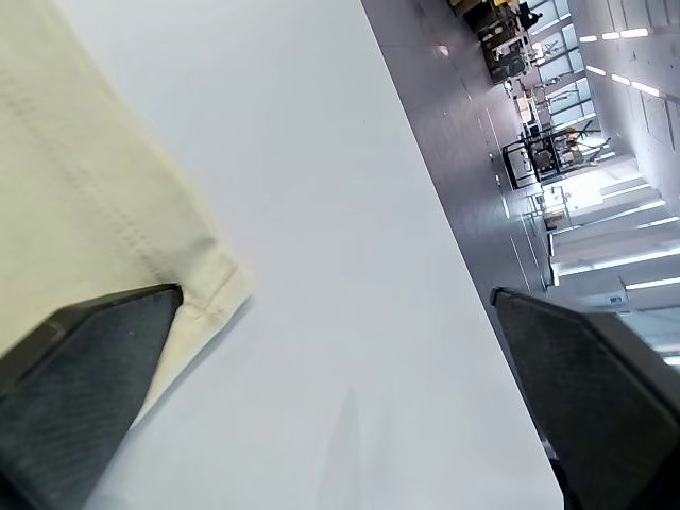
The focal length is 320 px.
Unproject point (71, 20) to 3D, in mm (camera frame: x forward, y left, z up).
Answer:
(86, 73, 69)

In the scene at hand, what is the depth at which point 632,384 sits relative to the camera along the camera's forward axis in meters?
0.051

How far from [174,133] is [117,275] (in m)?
0.052

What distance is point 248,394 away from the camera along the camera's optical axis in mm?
105

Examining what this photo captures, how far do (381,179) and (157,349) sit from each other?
0.177 m

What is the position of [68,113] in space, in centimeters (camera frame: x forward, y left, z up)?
(8.3, 7.0, 4.2)

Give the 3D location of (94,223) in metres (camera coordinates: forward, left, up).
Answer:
(0.078, 0.059, 0.012)

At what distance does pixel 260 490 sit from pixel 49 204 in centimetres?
9.8

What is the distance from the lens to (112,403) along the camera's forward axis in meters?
0.067

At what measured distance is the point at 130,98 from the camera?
9.6 centimetres

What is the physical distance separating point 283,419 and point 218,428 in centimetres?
2.5

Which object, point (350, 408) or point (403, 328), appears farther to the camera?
point (403, 328)

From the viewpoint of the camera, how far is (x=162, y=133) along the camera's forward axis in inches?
4.00

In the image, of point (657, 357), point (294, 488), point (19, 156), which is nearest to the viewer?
point (657, 357)

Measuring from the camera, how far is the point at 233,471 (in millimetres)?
96

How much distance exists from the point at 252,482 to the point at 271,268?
0.071 meters

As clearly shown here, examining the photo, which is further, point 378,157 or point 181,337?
point 378,157

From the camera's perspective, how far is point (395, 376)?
17.8 centimetres

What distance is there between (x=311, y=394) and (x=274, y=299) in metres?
0.040

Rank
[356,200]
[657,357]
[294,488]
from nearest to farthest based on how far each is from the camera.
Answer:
[657,357], [294,488], [356,200]

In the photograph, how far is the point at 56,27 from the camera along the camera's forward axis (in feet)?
0.272

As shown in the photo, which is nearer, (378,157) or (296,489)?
(296,489)

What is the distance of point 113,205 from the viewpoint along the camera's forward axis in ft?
0.268
